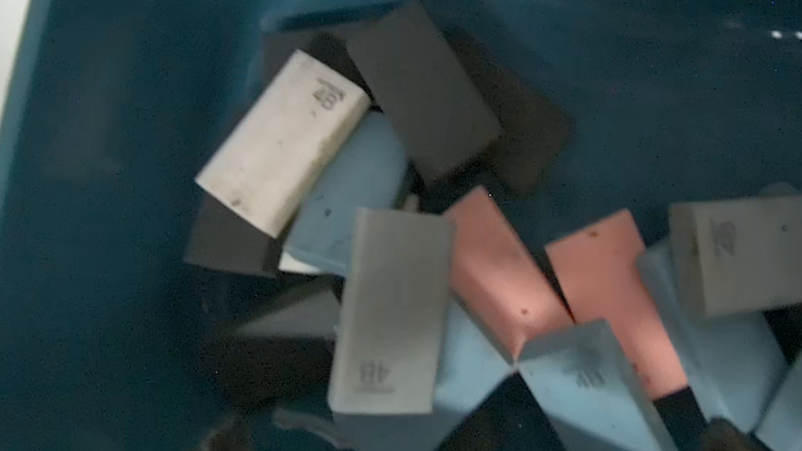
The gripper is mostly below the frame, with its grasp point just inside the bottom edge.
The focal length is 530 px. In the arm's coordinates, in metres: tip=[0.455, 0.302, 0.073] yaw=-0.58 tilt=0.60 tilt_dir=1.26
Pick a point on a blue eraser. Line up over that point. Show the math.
Blue eraser: at (572, 364)
Where the gripper would land: (496, 376)
Gap right in the image ≈ 0.019 m
Gap up in the image ≈ 0.005 m
Image right, in the arm's axes = (cos(yaw), sin(yaw)) = (cos(-0.58), sin(-0.58)) = (0.836, -0.548)
Image up, in the arm's axes = (-sin(yaw), cos(yaw)) = (0.548, 0.836)
Move = gap right × image right + gap up × image up = 0.019 × (0.836, -0.548) + 0.005 × (0.548, 0.836) = (0.019, -0.006) m
Goal = tip + move = (0.455, 0.302) + (0.019, -0.006) = (0.474, 0.296) m
Length of the move = √(0.019² + (-0.006)²) = 0.01992 m
Lined up before the move (within 0.02 m)? 0.01992 < 0.02, so yes
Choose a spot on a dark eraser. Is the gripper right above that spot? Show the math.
Dark eraser: at (446, 124)
Where the gripper would land: (496, 376)
Gap right in the image ≈ -0.013 m
Gap up in the image ≈ 0.061 m
Image right, in the arm's axes = (cos(yaw), sin(yaw)) = (cos(-0.58), sin(-0.58)) = (0.836, -0.548)
Image up, in the arm's axes = (-sin(yaw), cos(yaw)) = (0.548, 0.836)
Move = gap right × image right + gap up × image up = -0.013 × (0.836, -0.548) + 0.061 × (0.548, 0.836) = (0.023, 0.058) m
Goal = tip + move = (0.455, 0.302) + (0.023, 0.058) = (0.478, 0.360) m
Length of the move = √(0.023² + 0.058²) = 0.062 m
Lined up (within 0.02 m)? 0.062 ≥ 0.02, so no
